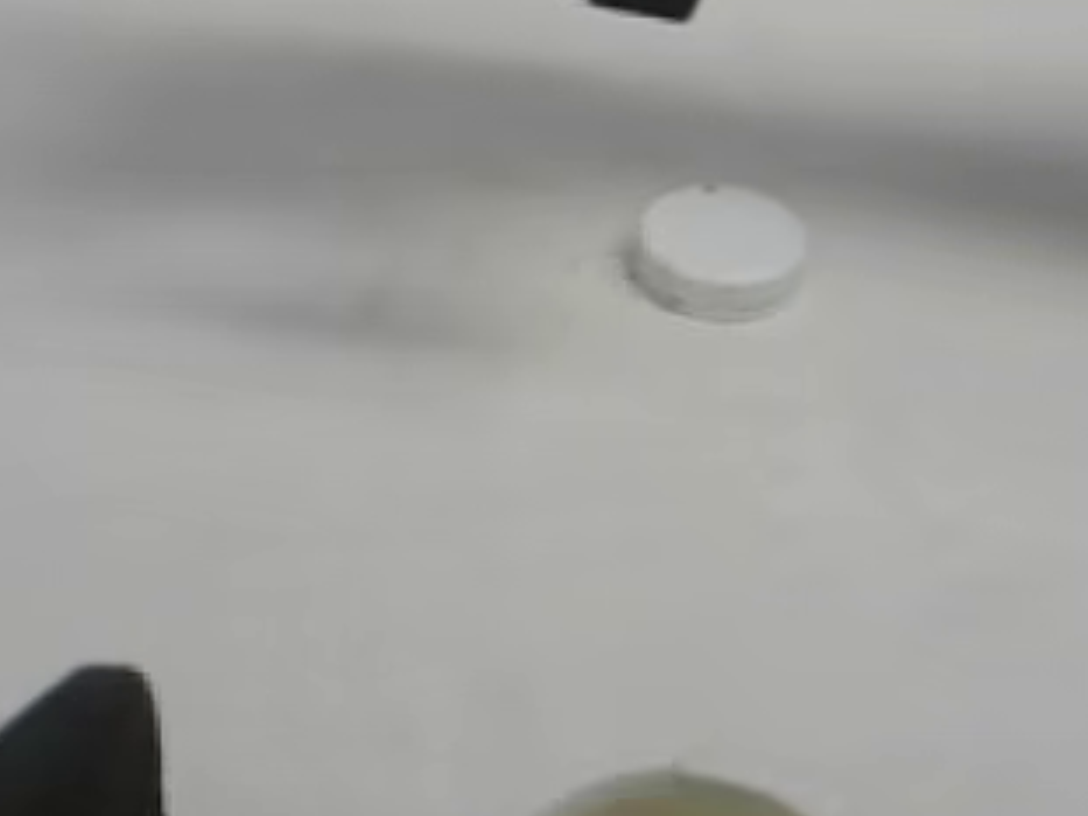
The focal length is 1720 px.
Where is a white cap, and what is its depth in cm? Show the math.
Location: (718, 250)
Opposite edges: (636, 238), (801, 266)
Size in pixels = sqrt((801 - 636)**2 + (266 - 238)**2) = 167 px
Actual size ~ 4.1 cm
Depth = focal length * actual size / size in pixels = 1720 * 4.1 / 167 = 42.2 cm
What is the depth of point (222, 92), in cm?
46.3
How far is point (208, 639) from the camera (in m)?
0.314
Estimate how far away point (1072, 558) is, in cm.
35.0
